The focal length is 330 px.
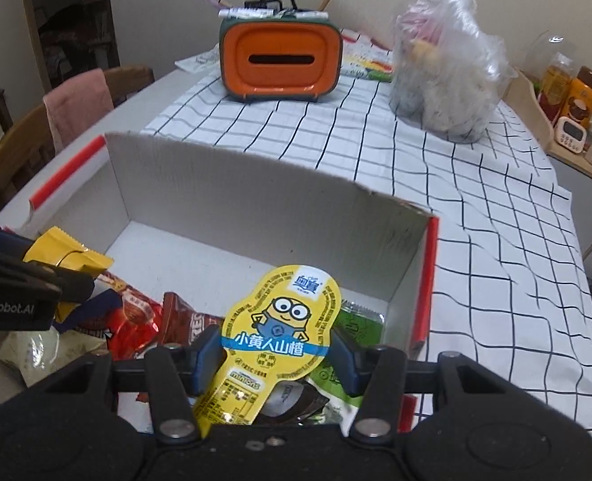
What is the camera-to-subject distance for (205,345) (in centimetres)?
11.3

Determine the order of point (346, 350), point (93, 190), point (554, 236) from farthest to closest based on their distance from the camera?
point (554, 236), point (93, 190), point (346, 350)

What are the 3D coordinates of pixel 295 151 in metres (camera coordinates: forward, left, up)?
(0.424, 0.000, 0.116)

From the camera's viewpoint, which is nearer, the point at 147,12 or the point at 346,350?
the point at 346,350

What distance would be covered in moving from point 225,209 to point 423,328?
182 mm

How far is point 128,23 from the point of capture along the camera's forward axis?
2.778 ft

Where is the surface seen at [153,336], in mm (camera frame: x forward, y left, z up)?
(233, 110, -74)

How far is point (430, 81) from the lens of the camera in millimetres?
444

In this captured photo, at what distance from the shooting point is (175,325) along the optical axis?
8.19 inches

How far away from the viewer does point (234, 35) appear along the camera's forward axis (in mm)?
418

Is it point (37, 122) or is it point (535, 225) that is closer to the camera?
point (535, 225)

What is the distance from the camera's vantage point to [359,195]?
21.7cm

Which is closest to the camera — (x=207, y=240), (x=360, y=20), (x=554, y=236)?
(x=207, y=240)

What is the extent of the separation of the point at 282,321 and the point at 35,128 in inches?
25.78

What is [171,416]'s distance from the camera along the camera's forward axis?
0.186ft

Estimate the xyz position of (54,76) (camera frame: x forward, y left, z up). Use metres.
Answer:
(2.246, 2.251, 1.608)

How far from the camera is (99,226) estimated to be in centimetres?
27.5

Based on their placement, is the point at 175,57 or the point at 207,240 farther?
the point at 175,57

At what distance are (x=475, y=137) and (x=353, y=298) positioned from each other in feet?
1.332

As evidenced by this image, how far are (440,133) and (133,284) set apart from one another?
0.488 metres

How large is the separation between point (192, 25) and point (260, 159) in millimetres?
893

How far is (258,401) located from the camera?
124mm

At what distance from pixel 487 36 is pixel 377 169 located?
243mm
